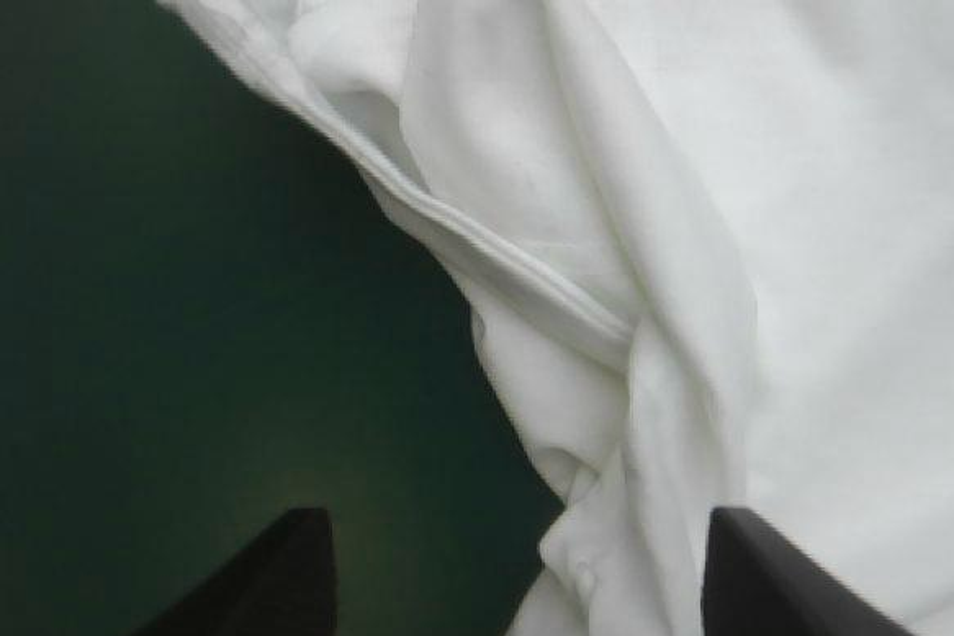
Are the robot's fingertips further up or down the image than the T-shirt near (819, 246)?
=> The robot's fingertips are further down in the image.
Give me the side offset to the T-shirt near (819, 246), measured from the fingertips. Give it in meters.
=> Around 0.07m to the right.
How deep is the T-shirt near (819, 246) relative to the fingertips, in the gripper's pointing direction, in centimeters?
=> Looks like 9cm.
